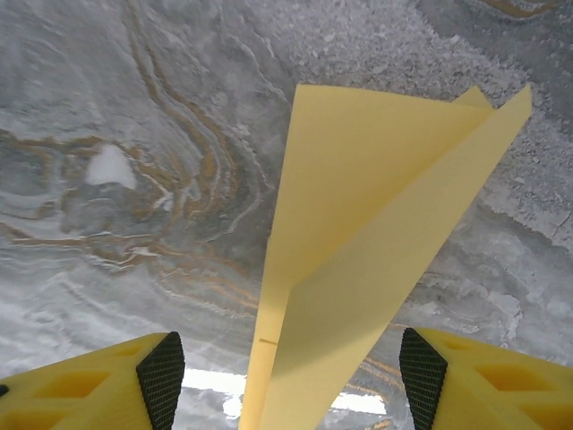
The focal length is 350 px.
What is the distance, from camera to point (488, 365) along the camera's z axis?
0.070 m

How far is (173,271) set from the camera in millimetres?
144

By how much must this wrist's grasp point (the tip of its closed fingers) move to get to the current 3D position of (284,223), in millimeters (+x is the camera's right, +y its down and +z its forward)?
(-2, -32, 44)

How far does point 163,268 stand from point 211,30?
0.098 m

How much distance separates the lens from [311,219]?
0.445ft

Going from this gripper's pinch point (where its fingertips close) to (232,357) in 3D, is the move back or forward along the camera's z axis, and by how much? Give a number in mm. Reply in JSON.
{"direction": "forward", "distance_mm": 49}

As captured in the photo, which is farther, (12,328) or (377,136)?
(12,328)

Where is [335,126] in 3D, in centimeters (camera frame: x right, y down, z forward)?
(1.8, -3.4, 13.3)

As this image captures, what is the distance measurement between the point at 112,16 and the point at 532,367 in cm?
18.0

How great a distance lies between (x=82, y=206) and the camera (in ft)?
0.479

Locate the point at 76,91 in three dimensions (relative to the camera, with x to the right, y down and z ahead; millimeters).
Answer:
(-88, -52, 144)

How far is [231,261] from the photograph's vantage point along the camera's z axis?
14.1 centimetres

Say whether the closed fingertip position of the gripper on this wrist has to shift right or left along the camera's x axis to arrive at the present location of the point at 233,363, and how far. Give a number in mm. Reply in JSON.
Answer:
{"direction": "left", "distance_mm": 23}

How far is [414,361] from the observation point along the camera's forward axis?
3.34 inches

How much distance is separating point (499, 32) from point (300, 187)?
0.094 metres

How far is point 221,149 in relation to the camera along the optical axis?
14.0cm

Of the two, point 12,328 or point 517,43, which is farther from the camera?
point 12,328

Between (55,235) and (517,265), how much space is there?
18.7cm

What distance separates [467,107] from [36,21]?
17.6 centimetres

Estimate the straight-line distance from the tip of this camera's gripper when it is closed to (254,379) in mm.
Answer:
58

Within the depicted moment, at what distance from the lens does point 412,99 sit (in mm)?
128

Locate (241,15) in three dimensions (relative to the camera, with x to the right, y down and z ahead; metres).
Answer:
(-0.018, -0.079, 0.137)

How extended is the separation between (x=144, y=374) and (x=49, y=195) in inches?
4.38

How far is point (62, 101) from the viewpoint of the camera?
0.145 metres
